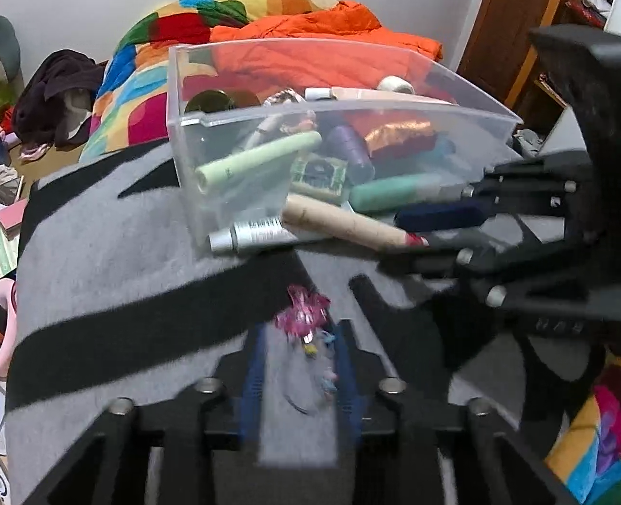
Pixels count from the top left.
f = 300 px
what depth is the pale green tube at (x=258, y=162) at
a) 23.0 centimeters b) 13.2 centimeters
b) 13.2 centimeters
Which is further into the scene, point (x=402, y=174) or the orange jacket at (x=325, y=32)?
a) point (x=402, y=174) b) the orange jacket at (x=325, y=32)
b) the orange jacket at (x=325, y=32)
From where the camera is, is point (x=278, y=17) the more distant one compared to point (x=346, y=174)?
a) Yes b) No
a) Yes
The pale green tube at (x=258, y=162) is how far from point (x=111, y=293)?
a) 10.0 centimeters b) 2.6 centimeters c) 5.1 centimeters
a) 10.0 centimeters
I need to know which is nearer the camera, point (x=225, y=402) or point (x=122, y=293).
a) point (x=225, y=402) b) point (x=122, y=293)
a) point (x=225, y=402)
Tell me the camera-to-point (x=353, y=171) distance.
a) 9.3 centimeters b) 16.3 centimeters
b) 16.3 centimeters
